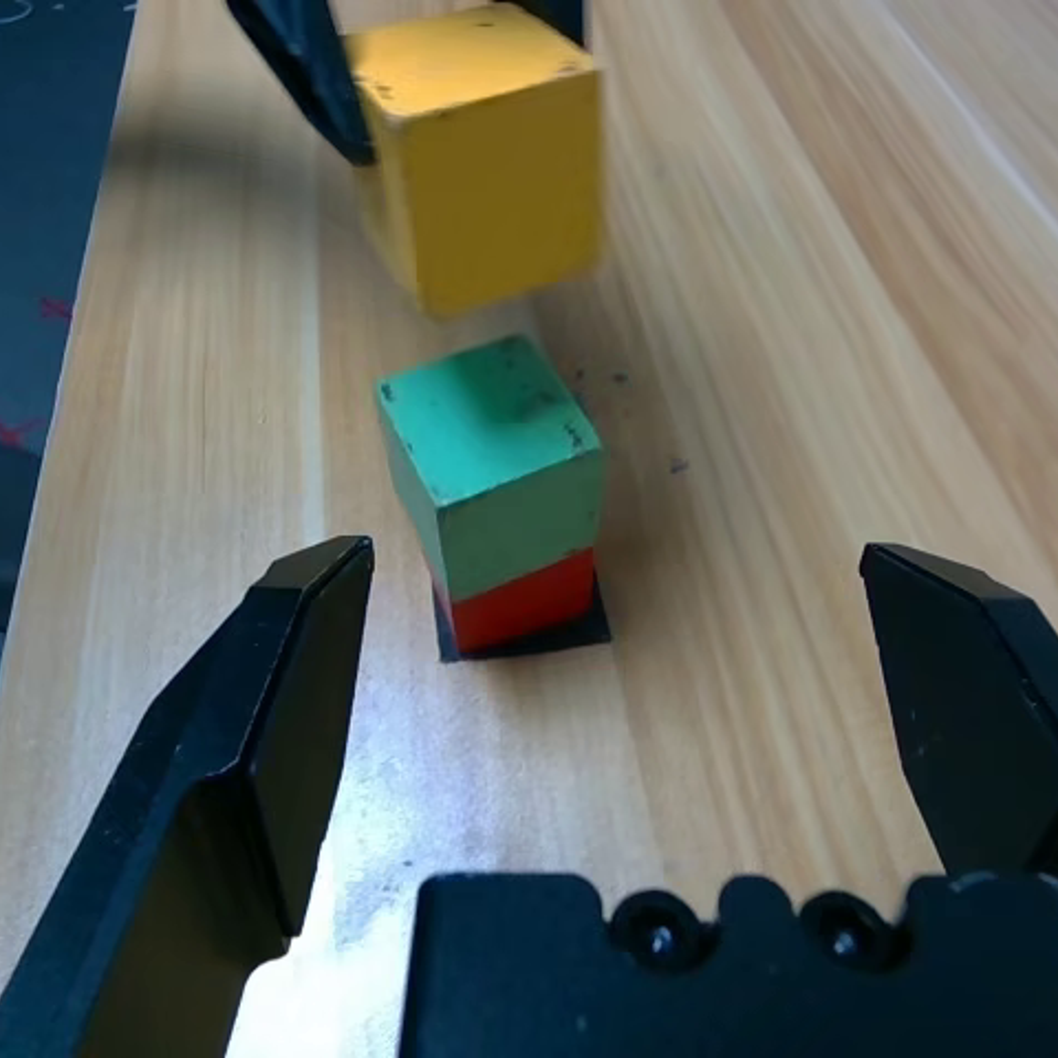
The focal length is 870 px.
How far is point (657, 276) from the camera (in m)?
0.336
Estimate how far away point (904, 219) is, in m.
0.355
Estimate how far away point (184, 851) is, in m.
0.076
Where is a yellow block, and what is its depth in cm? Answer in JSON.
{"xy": [481, 100], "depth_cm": 14.9}
